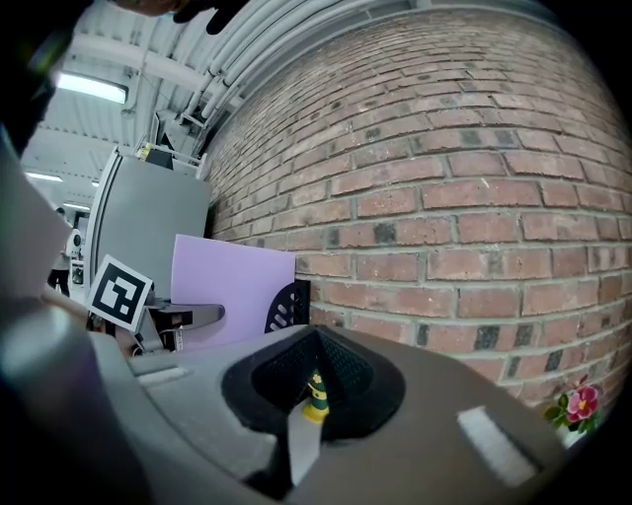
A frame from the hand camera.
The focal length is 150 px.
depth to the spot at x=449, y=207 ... 19.4 centimeters.
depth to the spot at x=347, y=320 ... 27.8 centimeters.
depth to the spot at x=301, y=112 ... 43.7 centimeters.
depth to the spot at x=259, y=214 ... 48.6 centimeters.
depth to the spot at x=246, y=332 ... 24.8 centimeters.
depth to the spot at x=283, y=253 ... 33.9 centimeters.
